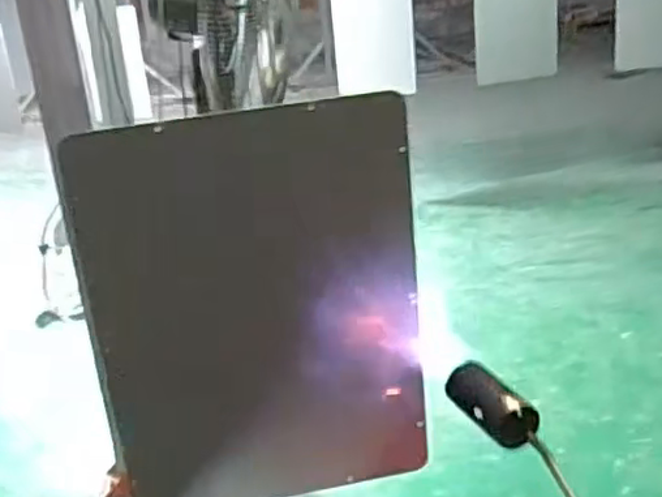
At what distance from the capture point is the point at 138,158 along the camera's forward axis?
81.4 centimetres

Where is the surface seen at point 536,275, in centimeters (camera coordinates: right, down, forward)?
(74.8, 9.9, 288.3)

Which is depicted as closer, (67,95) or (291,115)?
(291,115)

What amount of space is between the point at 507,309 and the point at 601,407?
0.634m

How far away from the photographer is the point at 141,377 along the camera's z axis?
0.904 meters

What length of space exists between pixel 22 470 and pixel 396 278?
1.549 metres

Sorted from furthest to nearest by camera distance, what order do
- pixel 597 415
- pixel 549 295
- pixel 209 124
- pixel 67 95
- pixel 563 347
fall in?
pixel 549 295 > pixel 563 347 > pixel 597 415 > pixel 67 95 > pixel 209 124

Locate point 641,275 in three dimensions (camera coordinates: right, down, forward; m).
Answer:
(1.091, 0.095, 2.787)

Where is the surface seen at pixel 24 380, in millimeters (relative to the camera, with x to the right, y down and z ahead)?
(-1004, 431, 2540)

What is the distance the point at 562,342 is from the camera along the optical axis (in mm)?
2488

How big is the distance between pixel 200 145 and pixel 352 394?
1.115 ft

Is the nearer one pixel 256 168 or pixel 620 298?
pixel 256 168

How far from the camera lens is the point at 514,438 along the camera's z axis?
2.481 ft

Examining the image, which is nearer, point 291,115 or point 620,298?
point 291,115

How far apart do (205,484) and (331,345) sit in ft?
0.740

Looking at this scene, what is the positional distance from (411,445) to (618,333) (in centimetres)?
172.1

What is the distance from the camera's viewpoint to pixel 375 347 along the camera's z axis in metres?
0.916

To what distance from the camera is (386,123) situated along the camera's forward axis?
0.844m

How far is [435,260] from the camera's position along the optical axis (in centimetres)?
297.3

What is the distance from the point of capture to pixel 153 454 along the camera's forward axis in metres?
0.923

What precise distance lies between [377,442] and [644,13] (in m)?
0.723

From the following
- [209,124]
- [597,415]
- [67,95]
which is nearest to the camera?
[209,124]

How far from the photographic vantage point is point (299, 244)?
86.5cm
